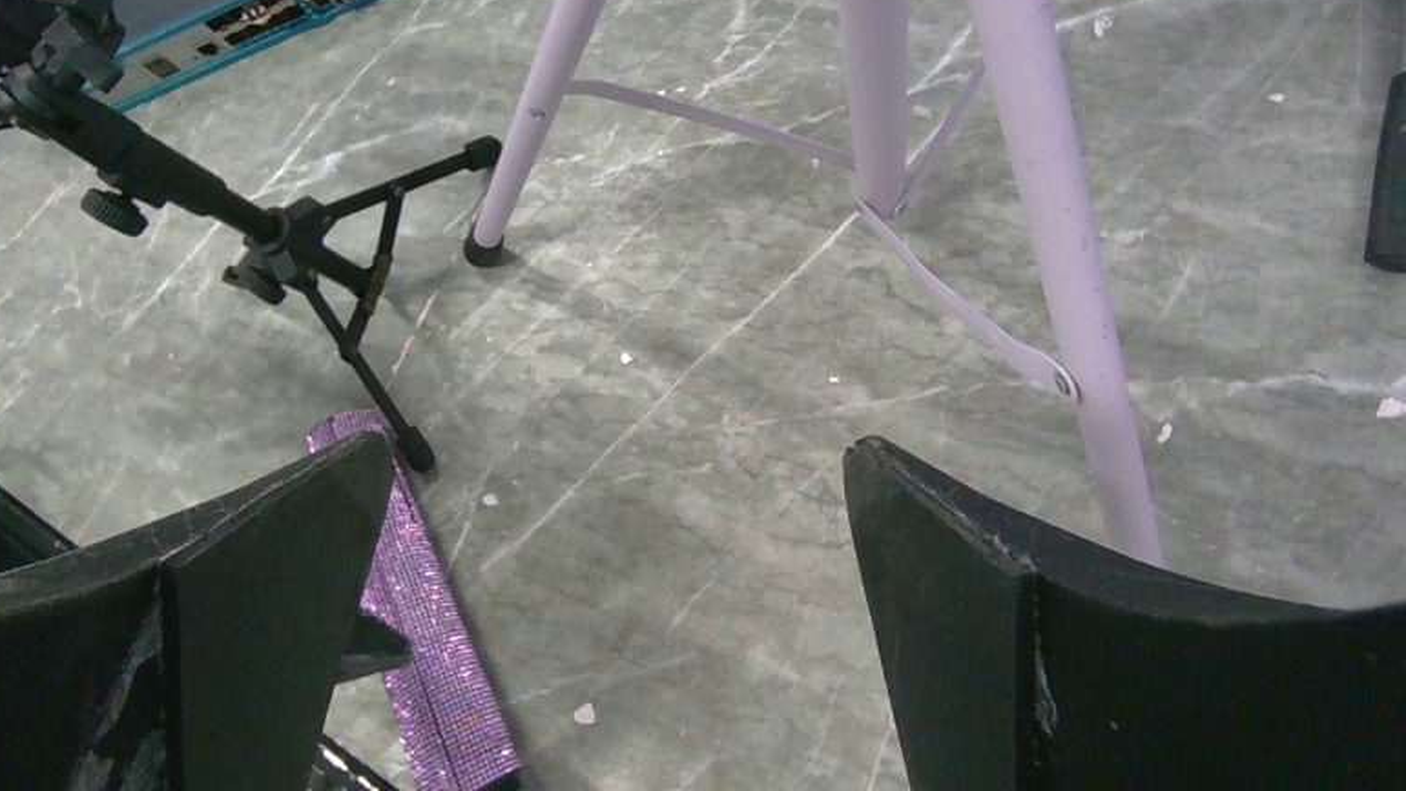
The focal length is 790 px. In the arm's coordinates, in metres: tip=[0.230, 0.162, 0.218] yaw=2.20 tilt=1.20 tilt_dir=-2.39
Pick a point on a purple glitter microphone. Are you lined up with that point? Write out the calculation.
Purple glitter microphone: pixel (458, 744)
Going straight down, the gripper lands at: (785, 535)
Offset right in the picture ≈ -0.128 m
Offset up in the picture ≈ -0.081 m
Picture right, in the arm's axes = (cos(yaw), sin(yaw)) = (cos(2.20), sin(2.20)) = (-0.589, 0.808)
Picture up, in the arm's axes = (-sin(yaw), cos(yaw)) = (-0.808, -0.589)
Move = offset right * picture right + offset up * picture up = -0.128 * (-0.589, 0.808) + (-0.081) * (-0.808, -0.589) = (0.141, -0.056) m
Goal = tip + move = (0.230, 0.162) + (0.141, -0.056) = (0.371, 0.106) m
Length of the move = sqrt(0.141^2 + (-0.056)^2) = 0.152 m
Lined up (within 0.02 m)? 0.152 >= 0.02, so no
